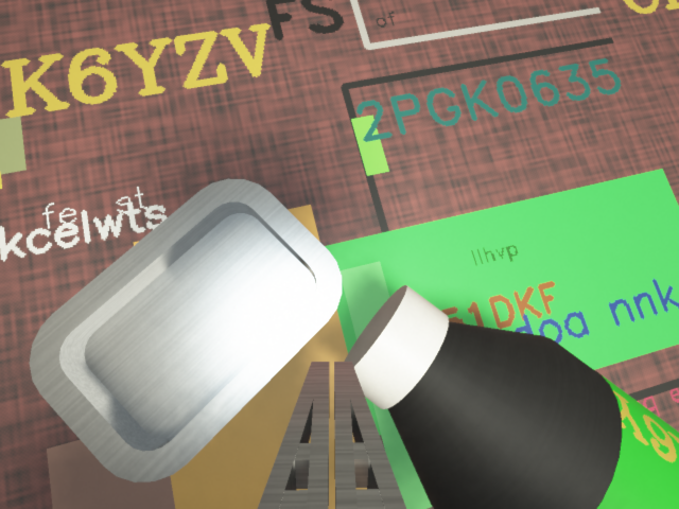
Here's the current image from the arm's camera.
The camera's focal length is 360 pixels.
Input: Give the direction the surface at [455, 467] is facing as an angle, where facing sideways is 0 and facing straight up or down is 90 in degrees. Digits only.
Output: 41
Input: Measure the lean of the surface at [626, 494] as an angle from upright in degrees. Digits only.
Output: 88
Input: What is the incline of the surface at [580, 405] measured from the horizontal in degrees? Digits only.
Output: 25
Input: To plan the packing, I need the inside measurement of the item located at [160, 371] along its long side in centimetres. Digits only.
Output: 6.6
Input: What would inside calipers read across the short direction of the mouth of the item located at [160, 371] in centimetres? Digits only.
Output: 4.0
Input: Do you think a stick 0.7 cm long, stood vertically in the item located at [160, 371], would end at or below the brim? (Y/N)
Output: Y.
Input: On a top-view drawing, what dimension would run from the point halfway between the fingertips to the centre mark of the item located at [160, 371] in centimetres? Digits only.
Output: 3.9
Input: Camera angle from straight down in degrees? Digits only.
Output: 12
